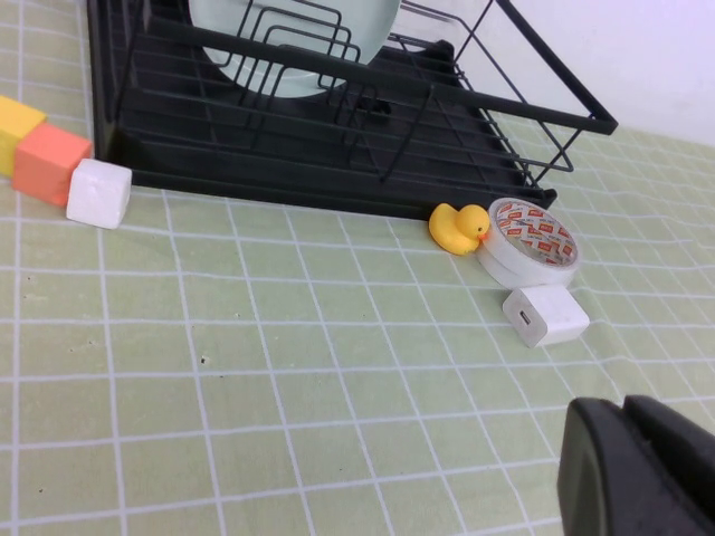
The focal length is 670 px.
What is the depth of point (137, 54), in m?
0.575
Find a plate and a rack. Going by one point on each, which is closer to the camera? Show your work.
Plate: pixel (296, 22), depth ≈ 62.6 cm
Rack: pixel (205, 140), depth ≈ 52.9 cm
Compare the depths: 52.9 < 62.6
Answer: rack
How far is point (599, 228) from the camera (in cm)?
74.6
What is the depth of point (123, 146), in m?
0.487
